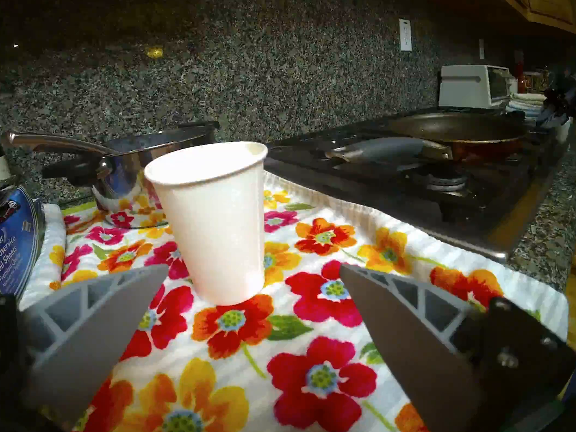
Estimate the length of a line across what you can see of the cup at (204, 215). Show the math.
True span: about 12.2 cm
Edge pixels: (202, 298), (206, 144)
Span in pixels = sqrt((206 - 202)^2 + (298 - 144)^2) = 154 px
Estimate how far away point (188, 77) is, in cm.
56.1
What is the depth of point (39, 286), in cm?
21.1
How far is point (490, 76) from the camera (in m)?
0.842
